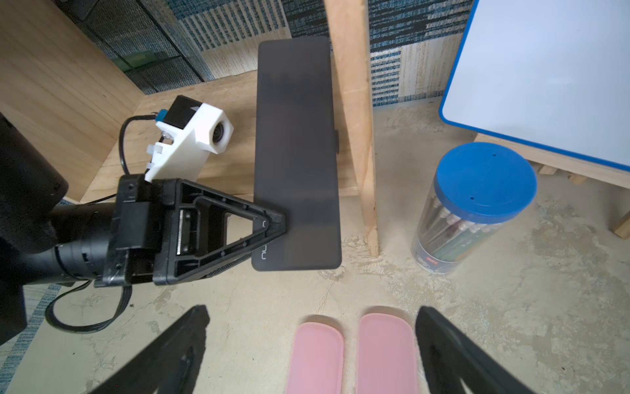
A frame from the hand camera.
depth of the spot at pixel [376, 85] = 517 millimetres
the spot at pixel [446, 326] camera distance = 78 millimetres
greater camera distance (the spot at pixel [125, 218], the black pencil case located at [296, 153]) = the black pencil case located at [296, 153]
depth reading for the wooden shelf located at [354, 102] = 120 millimetres
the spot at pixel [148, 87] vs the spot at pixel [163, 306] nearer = the spot at pixel [163, 306]
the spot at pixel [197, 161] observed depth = 210 millimetres
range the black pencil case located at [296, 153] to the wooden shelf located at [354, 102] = 81 millimetres
